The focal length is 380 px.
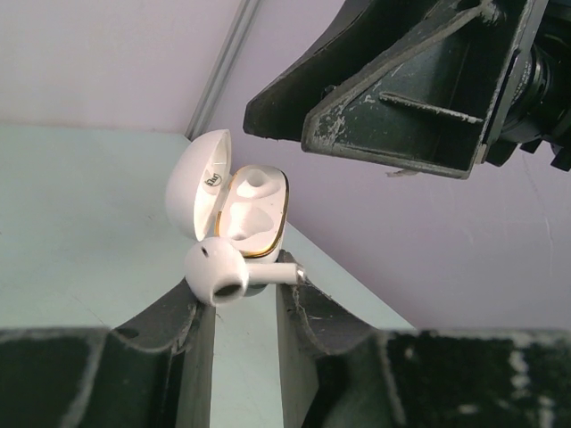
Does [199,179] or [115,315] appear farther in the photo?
[115,315]

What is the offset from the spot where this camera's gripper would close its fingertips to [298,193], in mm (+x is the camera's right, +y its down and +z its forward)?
(38, -58, 626)

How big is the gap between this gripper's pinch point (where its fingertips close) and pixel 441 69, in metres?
0.11

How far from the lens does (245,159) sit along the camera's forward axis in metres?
0.82

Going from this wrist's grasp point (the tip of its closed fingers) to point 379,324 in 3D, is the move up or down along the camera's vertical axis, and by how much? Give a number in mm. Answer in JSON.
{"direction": "down", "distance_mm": 151}

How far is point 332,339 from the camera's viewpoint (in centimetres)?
7.0

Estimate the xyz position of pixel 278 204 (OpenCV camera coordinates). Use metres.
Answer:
(-0.003, -0.003, 0.132)

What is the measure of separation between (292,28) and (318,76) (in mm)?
647

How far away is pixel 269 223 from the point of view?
12.7cm

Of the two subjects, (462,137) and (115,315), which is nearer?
(462,137)

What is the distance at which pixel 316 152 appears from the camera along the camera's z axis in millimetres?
132

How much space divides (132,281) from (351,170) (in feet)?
1.47

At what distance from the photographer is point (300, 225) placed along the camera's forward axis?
2.556 feet

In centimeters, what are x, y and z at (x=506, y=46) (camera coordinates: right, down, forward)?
(8.4, -6.4, 15.3)

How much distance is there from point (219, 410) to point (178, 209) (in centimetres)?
28.8

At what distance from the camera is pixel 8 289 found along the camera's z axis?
1.083 feet

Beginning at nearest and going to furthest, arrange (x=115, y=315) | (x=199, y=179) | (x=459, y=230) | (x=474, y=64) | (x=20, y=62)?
1. (x=199, y=179)
2. (x=474, y=64)
3. (x=115, y=315)
4. (x=20, y=62)
5. (x=459, y=230)

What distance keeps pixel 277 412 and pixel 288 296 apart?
1.060 feet

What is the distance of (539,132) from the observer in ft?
0.81

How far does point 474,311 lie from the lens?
65.0 centimetres

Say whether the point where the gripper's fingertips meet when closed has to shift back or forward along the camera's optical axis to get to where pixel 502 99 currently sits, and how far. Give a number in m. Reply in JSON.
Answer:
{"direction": "forward", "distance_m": 0.019}

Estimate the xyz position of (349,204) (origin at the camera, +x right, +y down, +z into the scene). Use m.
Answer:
(0.117, -0.018, 0.728)

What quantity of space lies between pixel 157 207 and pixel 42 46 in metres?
0.28

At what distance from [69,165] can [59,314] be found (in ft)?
0.92

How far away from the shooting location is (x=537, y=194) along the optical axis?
59.0 centimetres

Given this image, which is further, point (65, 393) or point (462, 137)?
point (462, 137)

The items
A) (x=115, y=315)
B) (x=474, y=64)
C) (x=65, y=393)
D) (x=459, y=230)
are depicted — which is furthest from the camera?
(x=459, y=230)
